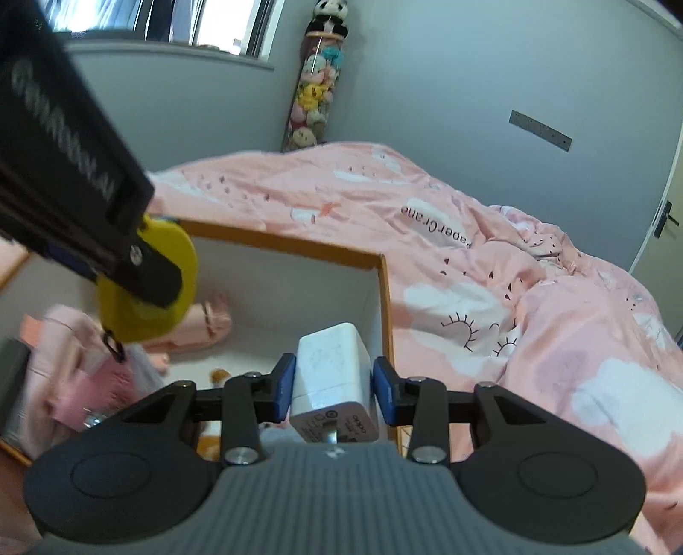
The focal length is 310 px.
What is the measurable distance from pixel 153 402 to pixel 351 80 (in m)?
2.446

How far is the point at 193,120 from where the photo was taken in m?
1.416

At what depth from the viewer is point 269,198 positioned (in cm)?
61.3

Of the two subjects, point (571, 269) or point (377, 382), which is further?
point (571, 269)

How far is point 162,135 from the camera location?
1.299 m

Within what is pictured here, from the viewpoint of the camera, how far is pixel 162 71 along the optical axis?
108.8 centimetres

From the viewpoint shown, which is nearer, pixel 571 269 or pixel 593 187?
pixel 571 269

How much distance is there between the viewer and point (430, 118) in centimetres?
182.7

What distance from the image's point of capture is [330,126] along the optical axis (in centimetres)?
217.9

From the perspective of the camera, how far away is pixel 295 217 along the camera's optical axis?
0.544 m

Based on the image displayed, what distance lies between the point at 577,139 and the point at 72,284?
2264 millimetres

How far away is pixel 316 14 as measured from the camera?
5.373 feet

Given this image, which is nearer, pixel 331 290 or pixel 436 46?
pixel 331 290

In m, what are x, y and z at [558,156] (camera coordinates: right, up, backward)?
(1.352, 0.809, -1.494)

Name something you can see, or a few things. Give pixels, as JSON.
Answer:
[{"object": "bright window", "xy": [162, 21]}]

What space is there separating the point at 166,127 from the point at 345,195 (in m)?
1.220

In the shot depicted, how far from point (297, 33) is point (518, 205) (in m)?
1.881

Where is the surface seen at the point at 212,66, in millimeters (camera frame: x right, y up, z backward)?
(-663, 1188, -1320)
